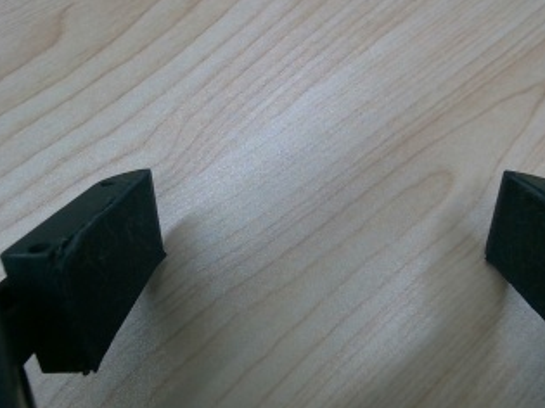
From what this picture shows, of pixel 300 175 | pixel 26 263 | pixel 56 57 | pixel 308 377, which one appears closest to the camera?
pixel 26 263

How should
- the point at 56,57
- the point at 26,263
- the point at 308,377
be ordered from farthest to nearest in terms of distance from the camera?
the point at 56,57 → the point at 308,377 → the point at 26,263

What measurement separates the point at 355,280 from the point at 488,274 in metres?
0.03

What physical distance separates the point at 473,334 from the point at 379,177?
4.7cm

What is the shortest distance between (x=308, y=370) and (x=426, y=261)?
0.04 m

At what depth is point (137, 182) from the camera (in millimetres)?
84

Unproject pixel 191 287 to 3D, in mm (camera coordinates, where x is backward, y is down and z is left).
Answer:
(-96, 21, 20)

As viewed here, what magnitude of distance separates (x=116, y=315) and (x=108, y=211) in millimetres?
20

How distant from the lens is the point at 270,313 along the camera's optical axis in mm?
92

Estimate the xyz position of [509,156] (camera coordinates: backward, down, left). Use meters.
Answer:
(-0.105, -0.014, -0.070)

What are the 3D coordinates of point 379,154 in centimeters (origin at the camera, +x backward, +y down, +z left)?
(-10.7, -1.4, -3.1)

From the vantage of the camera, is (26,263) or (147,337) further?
(147,337)

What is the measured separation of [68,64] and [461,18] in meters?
0.13

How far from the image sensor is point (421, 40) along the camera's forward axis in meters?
0.12

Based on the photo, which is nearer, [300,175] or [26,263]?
[26,263]

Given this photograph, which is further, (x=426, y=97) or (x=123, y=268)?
(x=426, y=97)

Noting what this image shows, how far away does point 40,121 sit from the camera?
0.389 ft

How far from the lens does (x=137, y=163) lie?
111mm

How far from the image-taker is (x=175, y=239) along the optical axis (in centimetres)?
10.1

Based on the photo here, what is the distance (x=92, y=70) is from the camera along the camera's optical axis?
12.5 centimetres

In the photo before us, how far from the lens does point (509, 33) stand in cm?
12.3

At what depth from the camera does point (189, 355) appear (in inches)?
3.54

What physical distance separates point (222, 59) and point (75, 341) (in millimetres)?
94
